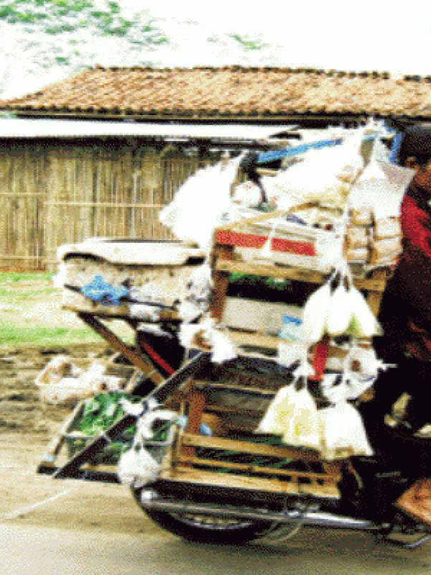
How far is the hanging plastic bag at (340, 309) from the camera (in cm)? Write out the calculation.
Edges: (344, 276), (333, 335)
Real span ≈ 20.5 cm
Span in pixels = √((344 − 333)² + (335 − 276)²) = 60 px
Focal length ≈ 790 px
Depth = focal length × real span / span in pixels = 790 × 20.5 / 60 = 269.9 cm
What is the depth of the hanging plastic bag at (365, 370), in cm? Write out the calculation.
Edges: (382, 361), (347, 398)
Real span ≈ 18.5 cm
Span in pixels = √((382 − 347)² + (398 − 361)²) = 51 px
Depth = focal length × real span / span in pixels = 790 × 18.5 / 51 = 286.6 cm
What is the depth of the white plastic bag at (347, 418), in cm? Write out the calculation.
Edges: (340, 383), (348, 457)
Real span ≈ 26.4 cm
Span in pixels = √((348 − 340)² + (457 − 383)²) = 74 px
Depth = focal length × real span / span in pixels = 790 × 26.4 / 74 = 281.8 cm
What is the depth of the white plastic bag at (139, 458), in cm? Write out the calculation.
Edges: (142, 404), (142, 486)
Real span ≈ 30.5 cm
Span in pixels = 486 − 404 = 82 px
Depth = focal length × real span / span in pixels = 790 × 30.5 / 82 = 293.8 cm
